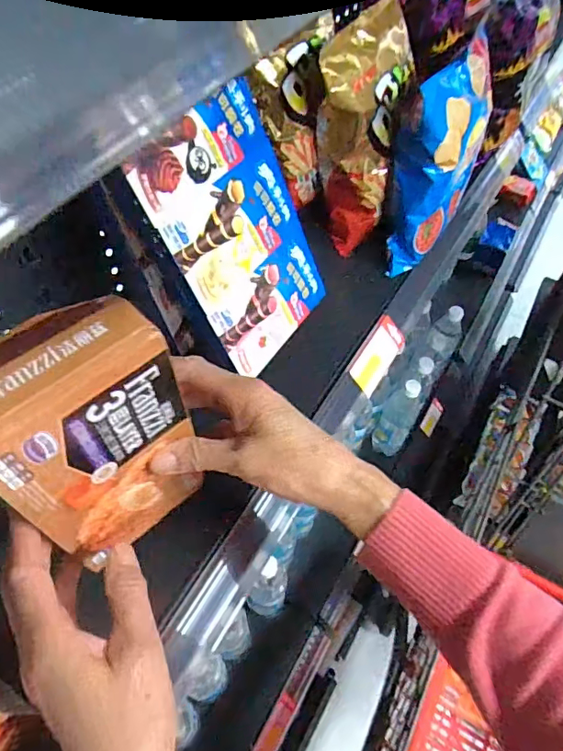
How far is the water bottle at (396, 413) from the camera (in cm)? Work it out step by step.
Edge pixels: (415, 379), (381, 454)
Actual size ≈ 16.1 cm
Size in the image = √((415 − 381)² + (454 − 379)²) = 82 px
Focal length ≈ 510 px
Depth = focal length × actual size ÷ size in the image = 510 × 16.1 ÷ 82 = 100.1 cm
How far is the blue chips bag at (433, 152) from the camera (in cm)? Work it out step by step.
Edge pixels: (477, 29), (393, 277)
Actual size ≈ 28.2 cm
Size in the image = √((477 − 393)² + (277 − 29)²) = 262 px
Depth = focal length × actual size ÷ size in the image = 510 × 28.2 ÷ 262 = 54.9 cm
